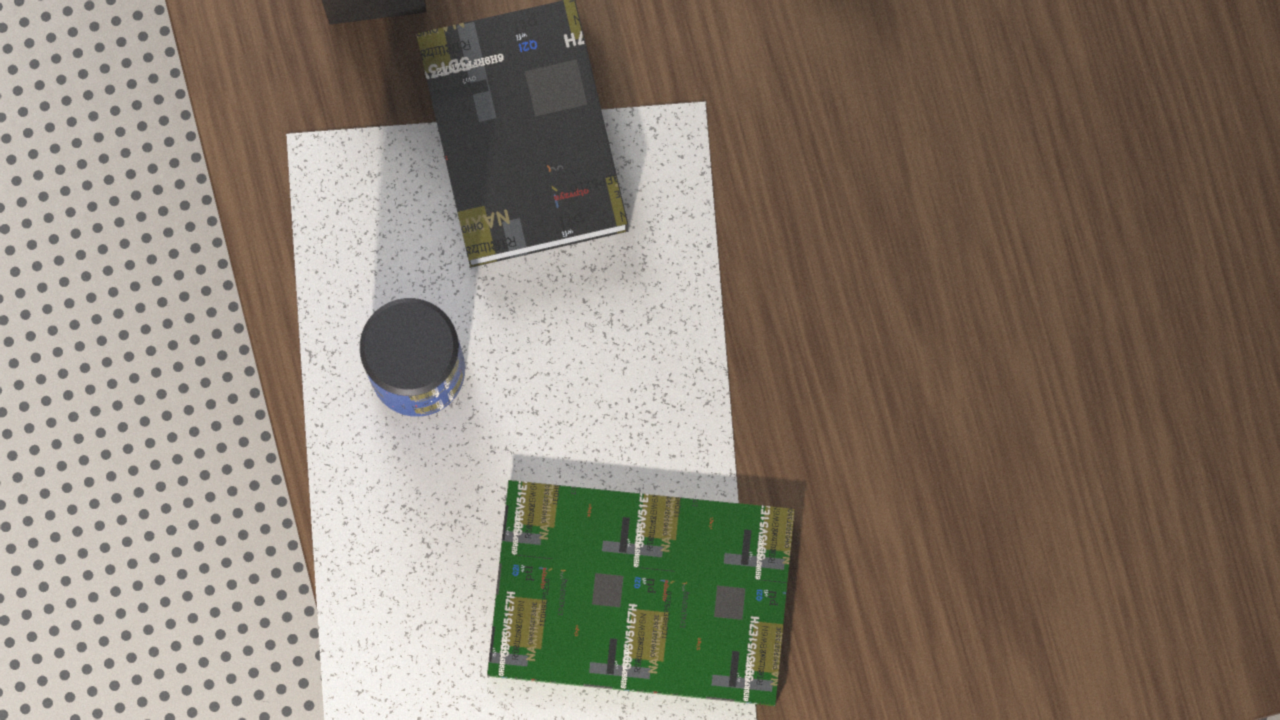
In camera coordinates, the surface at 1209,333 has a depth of 3.06 m.
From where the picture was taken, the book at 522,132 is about 3.06 m away.
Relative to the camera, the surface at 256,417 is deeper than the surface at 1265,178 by 0.62 m.
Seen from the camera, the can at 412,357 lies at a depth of 2.95 m.
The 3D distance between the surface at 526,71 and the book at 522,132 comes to 0.05 m.
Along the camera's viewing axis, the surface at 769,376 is 3.06 m out.
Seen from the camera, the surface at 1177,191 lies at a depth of 3.08 m.
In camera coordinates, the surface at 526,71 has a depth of 3.07 m.
